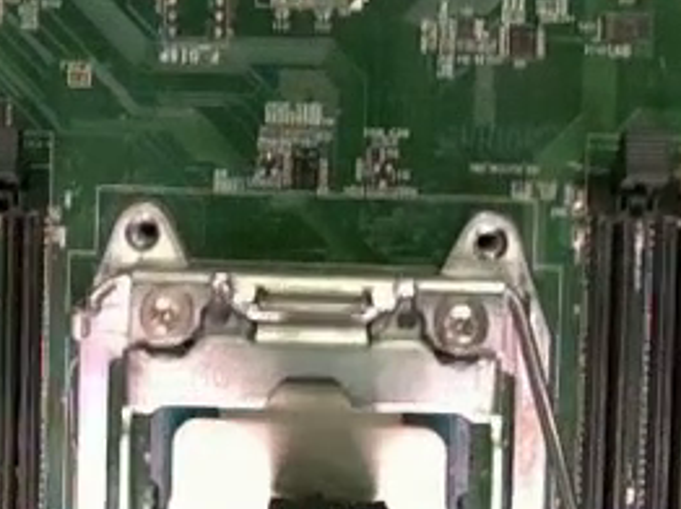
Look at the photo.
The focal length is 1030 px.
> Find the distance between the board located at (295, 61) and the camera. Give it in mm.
About 164 millimeters.
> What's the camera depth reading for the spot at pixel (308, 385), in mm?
About 164 millimeters.
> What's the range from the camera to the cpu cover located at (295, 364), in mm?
About 164 millimeters.
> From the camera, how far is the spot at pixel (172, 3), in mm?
About 163 millimeters.
